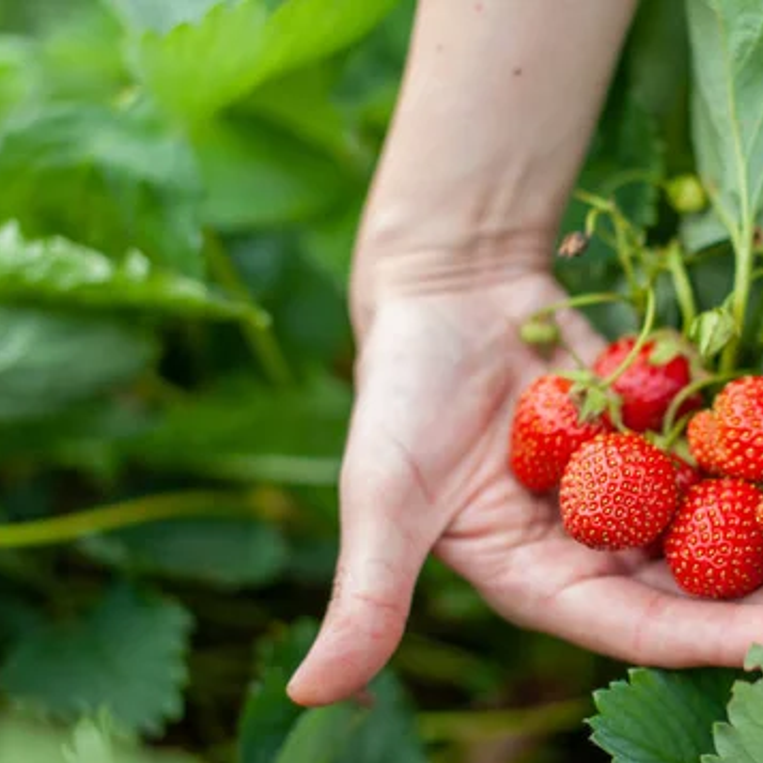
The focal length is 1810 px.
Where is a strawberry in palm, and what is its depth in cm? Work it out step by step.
Pixel: (648, 379)
Edges: (629, 336), (661, 426)
Size in the image = √((661 − 629)² + (426 − 336)²) = 96 px
Actual size ≈ 2.6 cm
Depth = focal length × actual size / size in the image = 1810 × 2.6 / 96 = 49.0 cm
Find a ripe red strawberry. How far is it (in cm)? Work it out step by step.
Pixel: (618, 492)
Edges: (571, 535), (663, 454)
Size in the image = √((663 − 571)² + (535 − 454)²) = 123 px
Actual size ≈ 3.1 cm
Depth = focal length × actual size / size in the image = 1810 × 3.1 / 123 = 45.6 cm
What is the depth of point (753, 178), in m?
0.499
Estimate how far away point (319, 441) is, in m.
0.643
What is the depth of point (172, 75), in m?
0.566
